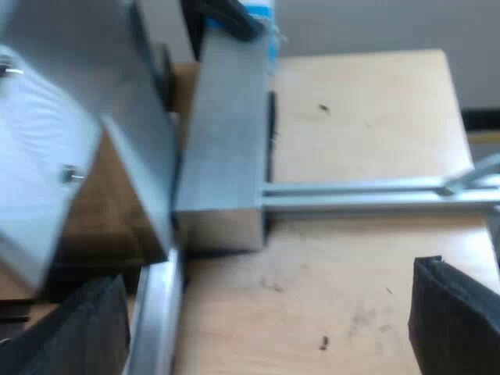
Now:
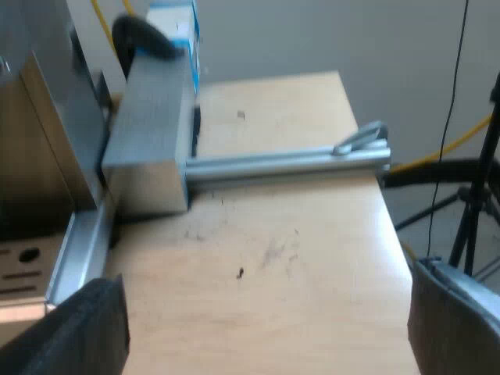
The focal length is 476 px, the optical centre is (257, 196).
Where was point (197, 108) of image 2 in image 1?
[271, 92]
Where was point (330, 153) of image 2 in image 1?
[436, 191]
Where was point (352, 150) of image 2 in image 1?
[463, 189]
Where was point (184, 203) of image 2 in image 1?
[260, 241]
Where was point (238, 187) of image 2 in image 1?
[321, 219]
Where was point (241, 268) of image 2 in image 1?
[325, 336]
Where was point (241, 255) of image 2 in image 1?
[325, 317]
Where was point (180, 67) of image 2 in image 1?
[257, 52]
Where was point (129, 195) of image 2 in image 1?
[201, 234]
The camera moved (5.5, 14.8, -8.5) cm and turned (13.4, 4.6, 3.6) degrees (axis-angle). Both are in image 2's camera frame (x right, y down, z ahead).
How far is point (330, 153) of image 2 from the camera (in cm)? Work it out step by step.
Match in image 1: (436, 191)
Lens distortion: small
Corrected for the turn = (436, 191) rotated by (-13.4, -4.6, -3.6) degrees = (400, 293)
Disparity in y = 293 - 153 = 140 px
Pixels from centre = 293 - 196 = 97 px
Depth = (focal length · move down - pixels from centre · move ahead) / disparity = (476 · 14.8 - 97 · (-8.5)) / 140 = (7044.8 - (-824.5)) / 140 = 7869.3 / 140 = 56.2 cm
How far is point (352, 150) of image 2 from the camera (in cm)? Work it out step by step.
Match in image 1: (463, 189)
Lens distortion: small
Corrected for the turn = (463, 189) rotated by (-13.4, -4.6, -3.6) degrees = (425, 289)
Disparity in y = 289 - 150 = 139 px
Pixels from centre = 289 - 196 = 93 px
Depth = (focal length · move down - pixels from centre · move ahead) / disparity = (476 · 14.8 - 93 · (-8.5)) / 139 = (7044.8 - (-790.5)) / 139 = 7835.3 / 139 = 56.4 cm
